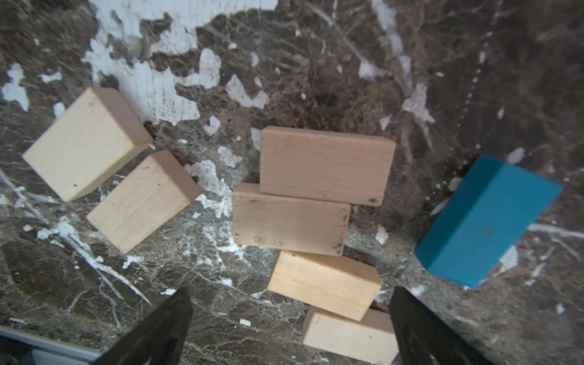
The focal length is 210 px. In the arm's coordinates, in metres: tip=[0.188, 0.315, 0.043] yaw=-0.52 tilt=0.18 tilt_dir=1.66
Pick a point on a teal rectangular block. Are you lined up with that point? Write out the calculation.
Teal rectangular block: pixel (487, 218)
Going straight down, the gripper lands at: (295, 266)
Error right in the image ≈ 0.090 m
Error up in the image ≈ 0.033 m
Image right, in the arm's axes = (cos(yaw), sin(yaw)) = (cos(-0.52), sin(-0.52)) = (0.868, -0.497)
Image up, in the arm's axes = (-sin(yaw), cos(yaw)) = (0.497, 0.868)
Move = error right × image right + error up × image up = 0.090 × (0.868, -0.497) + 0.033 × (0.497, 0.868) = (0.095, -0.016) m
Goal = tip + move = (0.188, 0.315) + (0.095, -0.016) = (0.283, 0.299) m
Length of the move = √(0.095² + (-0.016)²) = 0.096 m
Lined up (within 0.02 m)? 0.096 ≥ 0.02, so no
